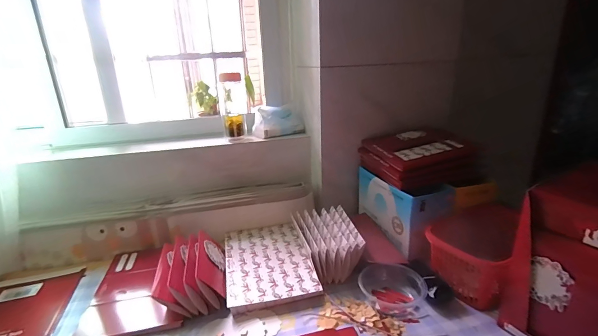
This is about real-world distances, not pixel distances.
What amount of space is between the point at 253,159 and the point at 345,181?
52.9 centimetres

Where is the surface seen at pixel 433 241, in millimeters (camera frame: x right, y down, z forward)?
(249, 135, 593)

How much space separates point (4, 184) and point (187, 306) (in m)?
0.461

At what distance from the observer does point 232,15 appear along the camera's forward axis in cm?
115.0

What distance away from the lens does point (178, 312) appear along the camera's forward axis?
0.562m

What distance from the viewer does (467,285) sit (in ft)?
1.867

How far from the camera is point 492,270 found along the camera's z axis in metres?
0.527

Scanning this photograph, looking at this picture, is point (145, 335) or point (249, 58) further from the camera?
point (249, 58)

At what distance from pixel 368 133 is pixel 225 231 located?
0.448 metres

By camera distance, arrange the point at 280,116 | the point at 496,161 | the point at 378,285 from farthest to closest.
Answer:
the point at 496,161
the point at 280,116
the point at 378,285

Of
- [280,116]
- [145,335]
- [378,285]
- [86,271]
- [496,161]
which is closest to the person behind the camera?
[145,335]

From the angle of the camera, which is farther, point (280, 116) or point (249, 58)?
point (249, 58)

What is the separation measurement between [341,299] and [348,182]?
0.339 m

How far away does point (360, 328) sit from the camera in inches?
21.00

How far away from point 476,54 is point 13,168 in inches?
56.62

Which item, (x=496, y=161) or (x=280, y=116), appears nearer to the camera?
(x=280, y=116)

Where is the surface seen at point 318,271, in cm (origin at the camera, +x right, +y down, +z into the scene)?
(3.8, 20.5, 63.1)

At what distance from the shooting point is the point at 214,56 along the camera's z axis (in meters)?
1.186

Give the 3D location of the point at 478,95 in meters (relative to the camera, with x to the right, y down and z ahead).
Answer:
(0.704, -0.284, 1.255)

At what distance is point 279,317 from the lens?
0.563 metres

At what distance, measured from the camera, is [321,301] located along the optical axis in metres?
0.589

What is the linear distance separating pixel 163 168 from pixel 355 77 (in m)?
0.661

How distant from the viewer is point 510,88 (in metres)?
1.129
